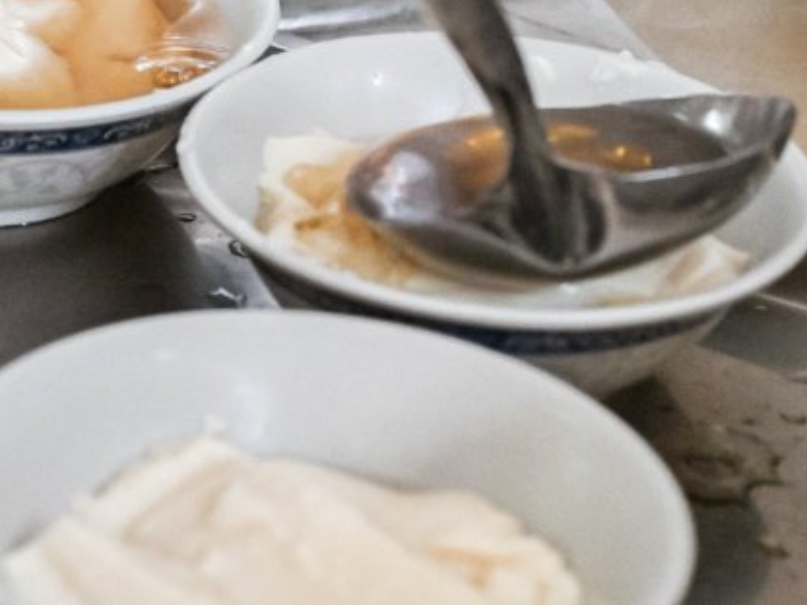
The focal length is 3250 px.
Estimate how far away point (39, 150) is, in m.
0.743
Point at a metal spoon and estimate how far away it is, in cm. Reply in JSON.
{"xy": [536, 177], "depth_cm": 66.9}
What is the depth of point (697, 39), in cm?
91.5
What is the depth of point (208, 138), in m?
0.725
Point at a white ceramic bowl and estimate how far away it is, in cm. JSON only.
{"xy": [451, 92], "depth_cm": 77.0}
